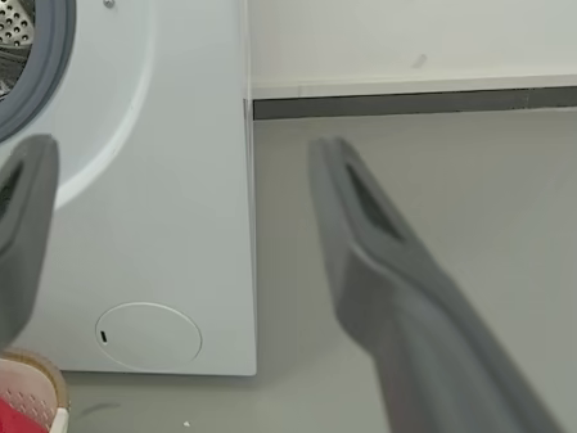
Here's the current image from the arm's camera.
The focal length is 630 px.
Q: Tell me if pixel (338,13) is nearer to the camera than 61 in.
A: Yes.
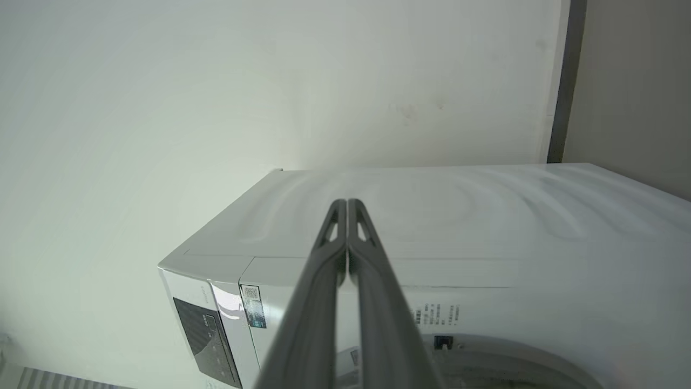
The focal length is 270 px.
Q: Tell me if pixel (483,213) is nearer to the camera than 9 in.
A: No.
